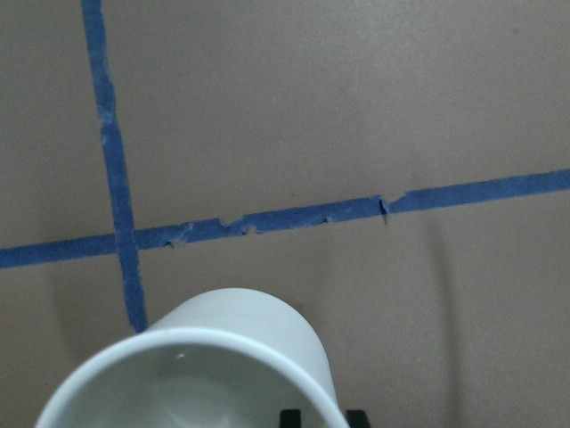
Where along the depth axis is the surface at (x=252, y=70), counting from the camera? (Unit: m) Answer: 0.196
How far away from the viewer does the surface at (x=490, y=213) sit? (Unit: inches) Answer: 7.7
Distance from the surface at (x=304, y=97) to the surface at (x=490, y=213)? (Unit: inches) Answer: 4.1
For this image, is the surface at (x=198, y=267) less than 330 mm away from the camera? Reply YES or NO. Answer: YES
